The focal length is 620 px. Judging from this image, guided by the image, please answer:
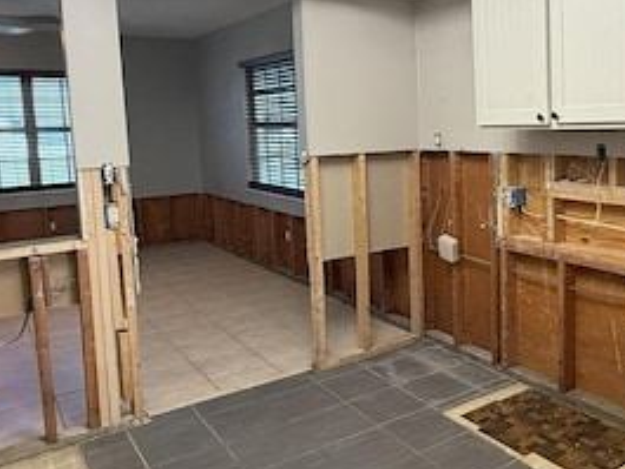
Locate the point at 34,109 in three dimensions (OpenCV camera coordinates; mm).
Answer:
(-2982, -1450, 7581)

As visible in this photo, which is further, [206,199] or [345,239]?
[206,199]

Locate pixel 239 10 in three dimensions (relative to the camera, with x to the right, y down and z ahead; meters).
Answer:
(-0.63, -2.14, 5.92)

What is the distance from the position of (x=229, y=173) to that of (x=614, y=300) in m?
5.25

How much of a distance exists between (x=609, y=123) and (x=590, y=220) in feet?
2.79

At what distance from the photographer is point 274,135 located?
6453mm

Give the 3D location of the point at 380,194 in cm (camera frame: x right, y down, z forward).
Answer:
(52, -29, 430)

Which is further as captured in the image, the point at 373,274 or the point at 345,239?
the point at 373,274

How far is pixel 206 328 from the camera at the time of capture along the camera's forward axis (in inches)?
201

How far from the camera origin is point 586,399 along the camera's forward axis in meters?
3.29

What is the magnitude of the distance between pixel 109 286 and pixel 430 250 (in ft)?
6.86

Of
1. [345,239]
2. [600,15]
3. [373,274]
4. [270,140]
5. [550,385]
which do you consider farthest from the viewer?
[270,140]

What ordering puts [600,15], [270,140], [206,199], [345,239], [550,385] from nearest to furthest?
[600,15]
[550,385]
[345,239]
[270,140]
[206,199]

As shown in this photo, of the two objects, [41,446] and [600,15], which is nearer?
[600,15]

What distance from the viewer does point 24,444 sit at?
3.55 m

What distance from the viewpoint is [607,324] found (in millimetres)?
3151

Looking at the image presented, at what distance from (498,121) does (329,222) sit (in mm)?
1426

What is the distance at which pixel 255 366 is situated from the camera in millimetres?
4278

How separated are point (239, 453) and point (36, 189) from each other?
17.9 ft

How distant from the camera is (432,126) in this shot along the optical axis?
415cm

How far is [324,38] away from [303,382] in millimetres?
2148

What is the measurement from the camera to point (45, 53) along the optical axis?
7.41 meters

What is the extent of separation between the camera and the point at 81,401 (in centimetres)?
400
